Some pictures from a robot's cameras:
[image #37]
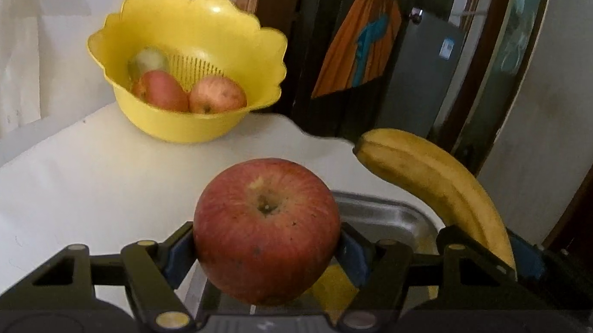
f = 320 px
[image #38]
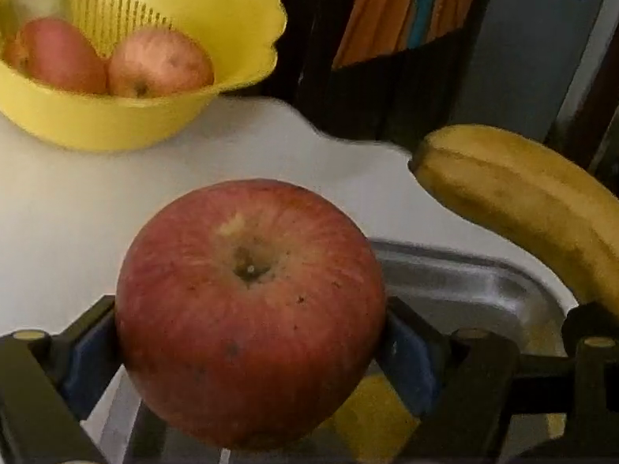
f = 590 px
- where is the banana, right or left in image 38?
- right
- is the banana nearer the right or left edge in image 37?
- right
